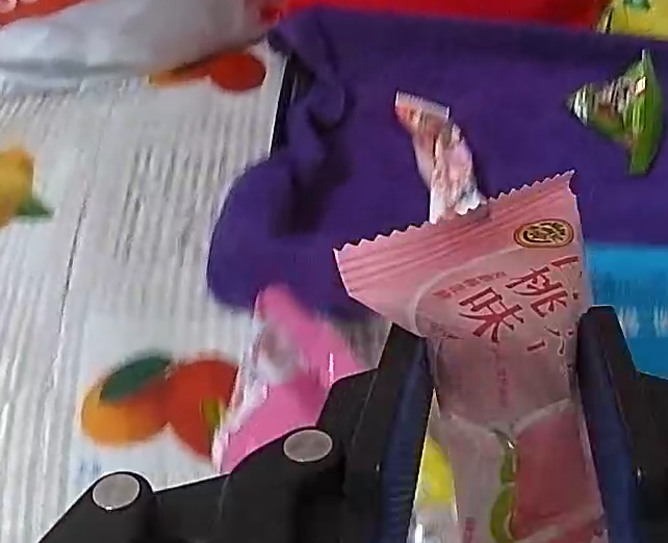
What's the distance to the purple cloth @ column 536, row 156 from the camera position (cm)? 36.6 cm.
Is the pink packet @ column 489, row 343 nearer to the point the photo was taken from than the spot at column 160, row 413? Yes.
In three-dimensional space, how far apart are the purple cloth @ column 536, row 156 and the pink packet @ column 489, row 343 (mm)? 279 mm.
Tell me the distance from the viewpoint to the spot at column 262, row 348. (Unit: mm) 236 mm.
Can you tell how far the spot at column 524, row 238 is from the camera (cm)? 12.8 cm.
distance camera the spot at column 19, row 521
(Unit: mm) 242 mm.
